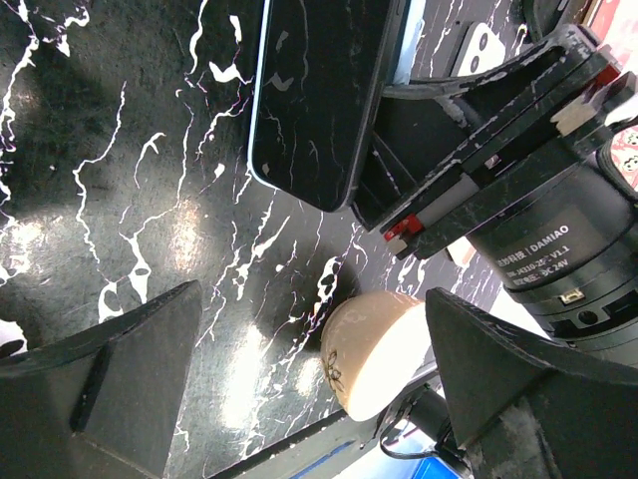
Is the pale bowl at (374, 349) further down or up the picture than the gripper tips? down
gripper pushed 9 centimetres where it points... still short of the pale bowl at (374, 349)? no
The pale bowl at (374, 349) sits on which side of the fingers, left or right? right
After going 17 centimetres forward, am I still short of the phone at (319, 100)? no
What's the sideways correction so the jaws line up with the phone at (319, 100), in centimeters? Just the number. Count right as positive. +0.1
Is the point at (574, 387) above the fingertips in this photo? no
